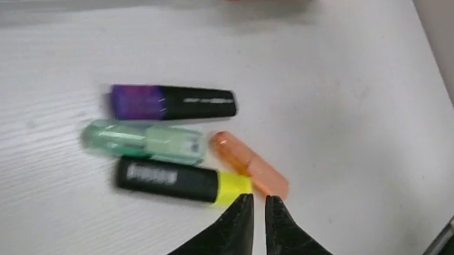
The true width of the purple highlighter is 2.5 centimetres.
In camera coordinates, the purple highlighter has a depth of 25.1 centimetres.
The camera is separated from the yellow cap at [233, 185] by 28.4 centimetres.
